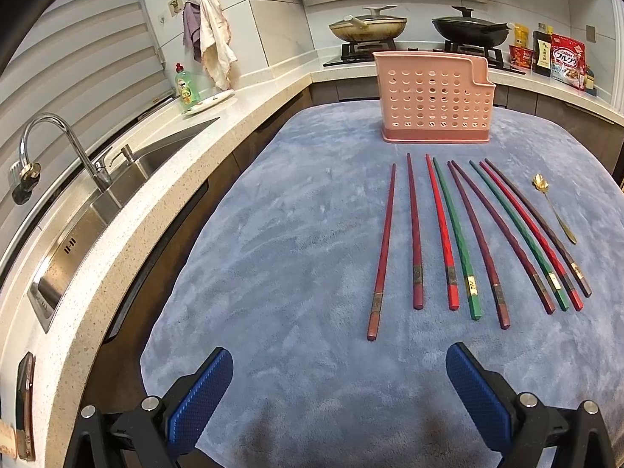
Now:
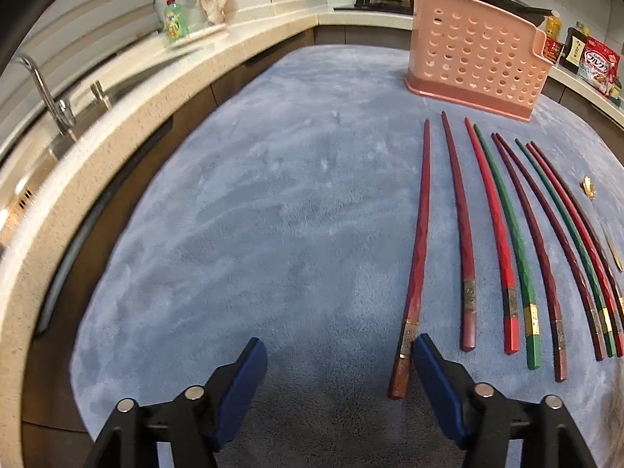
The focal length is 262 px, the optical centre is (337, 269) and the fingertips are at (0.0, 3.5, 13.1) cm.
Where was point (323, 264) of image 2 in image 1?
[323, 268]
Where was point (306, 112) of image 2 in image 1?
[308, 172]
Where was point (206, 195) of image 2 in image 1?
[245, 236]
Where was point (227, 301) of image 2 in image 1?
[265, 296]
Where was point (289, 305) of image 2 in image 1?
[303, 293]
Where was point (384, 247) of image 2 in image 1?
[361, 254]
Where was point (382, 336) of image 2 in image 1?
[360, 304]
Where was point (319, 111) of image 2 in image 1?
[317, 170]
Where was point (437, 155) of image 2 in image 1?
[401, 189]
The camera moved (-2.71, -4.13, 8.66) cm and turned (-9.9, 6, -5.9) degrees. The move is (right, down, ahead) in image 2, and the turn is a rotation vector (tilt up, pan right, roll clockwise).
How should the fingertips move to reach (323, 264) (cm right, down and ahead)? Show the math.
Same point in image 1: (323, 268)
Lens distortion: small
Corrected for the turn = (323, 268) rotated by (9.9, -6, 5.9) degrees = (297, 219)
Shift in y = 219 − 264 = -45 px
Pixels from centre = 219 − 269 = -50 px
Depth = (focal length × move down − pixels from centre × move ahead) / shift = (262 × (-4.13) − (-50) × 8.66) / (-45) = (-1082.06 − (-433)) / (-45) = -649.06 / (-45) = 14.4 cm
Right of the camera = (x − centre x) × depth / focal length = (323 − 337) × 14.4 / 262 = -0.8 cm
Down from the camera = (y − centre y) × depth / focal length = (264 − 269) × 14.4 / 262 = -0.3 cm
From the fingertips = (right, down, depth) − fingertips = (-0.8, -0.3, 14.4) − (0.0, 3.5, 13.1) = (-0.8, -3.8, 1.3) cm
Between the fingers? no
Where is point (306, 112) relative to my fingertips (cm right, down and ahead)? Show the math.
Same point in image 1: (308, 172)
Lens distortion: too large to triangulate
Depth by eye ≈ 22.8 cm
Right of the camera ≈ -3.1 cm
Down from the camera ≈ -15.8 cm
From the fingertips = (right, down, depth) − fingertips = (-3.1, -15.8, 22.8) − (0.0, 3.5, 13.1) = (-3.1, -19.3, 9.7) cm
Between the fingers? no
